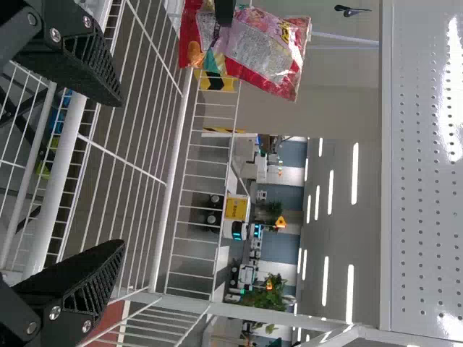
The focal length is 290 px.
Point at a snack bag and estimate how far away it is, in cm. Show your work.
Position in the image: (261, 50)
Edges: (180, 37), (303, 59)
Apparent size = sqrt((303 - 180)**2 + (59 - 37)**2) = 125 px
True size ~ 20.6 cm
Distance = focal length * true size / apparent size = 290 * 20.6 / 125 = 47.8 cm
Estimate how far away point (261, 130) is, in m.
2.324
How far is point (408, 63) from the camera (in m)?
0.487
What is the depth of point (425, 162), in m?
0.448
